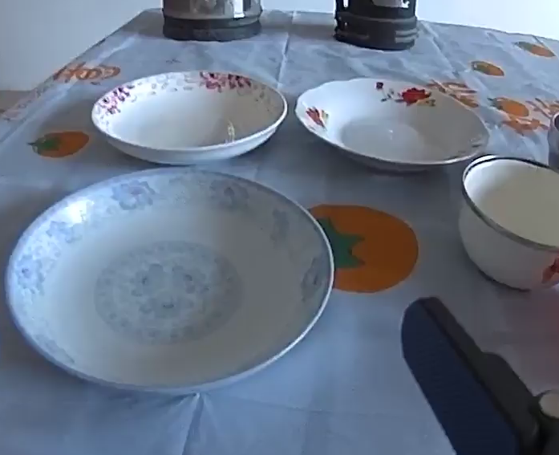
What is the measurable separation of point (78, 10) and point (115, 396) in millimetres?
2235

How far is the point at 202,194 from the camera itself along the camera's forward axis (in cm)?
32.5

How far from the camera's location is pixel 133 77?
0.560m

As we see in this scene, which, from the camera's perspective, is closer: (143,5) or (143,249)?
(143,249)

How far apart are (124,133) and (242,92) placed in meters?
0.127

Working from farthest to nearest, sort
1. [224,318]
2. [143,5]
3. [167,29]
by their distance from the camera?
[143,5]
[167,29]
[224,318]

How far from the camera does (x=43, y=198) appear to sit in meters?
0.343

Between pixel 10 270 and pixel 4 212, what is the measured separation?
11.6 centimetres

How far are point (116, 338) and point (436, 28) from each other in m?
0.814

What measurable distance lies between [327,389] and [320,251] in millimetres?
77

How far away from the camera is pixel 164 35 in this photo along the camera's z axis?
0.708 m

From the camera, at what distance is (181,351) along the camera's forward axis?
241mm

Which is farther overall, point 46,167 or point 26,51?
point 26,51

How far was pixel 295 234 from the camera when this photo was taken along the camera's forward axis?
29.4 centimetres

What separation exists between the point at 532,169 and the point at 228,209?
0.735 ft

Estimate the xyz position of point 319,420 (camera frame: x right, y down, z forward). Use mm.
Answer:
(21, 91, 220)

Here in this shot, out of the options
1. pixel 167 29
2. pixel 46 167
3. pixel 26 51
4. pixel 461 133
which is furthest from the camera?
pixel 26 51

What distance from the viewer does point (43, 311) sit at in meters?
0.238

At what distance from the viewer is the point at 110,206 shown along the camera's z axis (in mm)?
310

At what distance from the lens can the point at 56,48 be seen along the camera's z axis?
6.929ft

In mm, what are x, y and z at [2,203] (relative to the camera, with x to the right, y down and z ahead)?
(-211, -14, 333)

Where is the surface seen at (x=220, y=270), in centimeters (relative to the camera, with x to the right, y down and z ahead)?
(-3.5, 2.6, 28.9)

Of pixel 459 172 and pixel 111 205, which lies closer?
pixel 111 205
